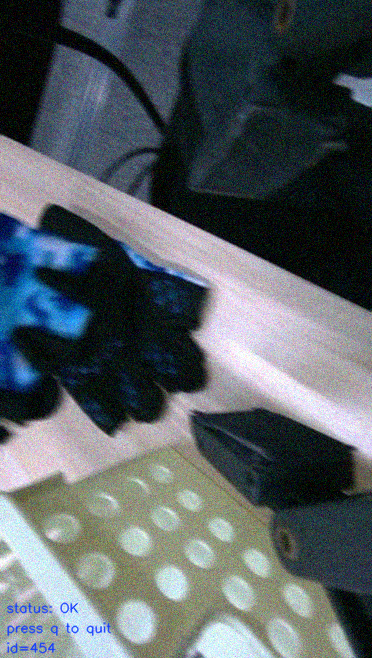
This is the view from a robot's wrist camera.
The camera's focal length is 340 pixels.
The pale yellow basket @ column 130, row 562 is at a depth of nine centimetres.
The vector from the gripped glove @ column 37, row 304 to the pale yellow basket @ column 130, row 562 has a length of nine centimetres.
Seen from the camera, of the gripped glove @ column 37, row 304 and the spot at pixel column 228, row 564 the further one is the gripped glove @ column 37, row 304.
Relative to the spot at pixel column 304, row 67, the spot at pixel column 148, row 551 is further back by four centimetres.
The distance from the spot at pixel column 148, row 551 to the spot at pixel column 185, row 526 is two centimetres.
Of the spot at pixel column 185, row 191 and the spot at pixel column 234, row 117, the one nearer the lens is the spot at pixel column 234, row 117.
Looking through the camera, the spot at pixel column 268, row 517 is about thirteen centimetres away.
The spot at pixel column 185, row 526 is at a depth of eleven centimetres.
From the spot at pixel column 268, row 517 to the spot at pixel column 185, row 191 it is twenty-four centimetres.
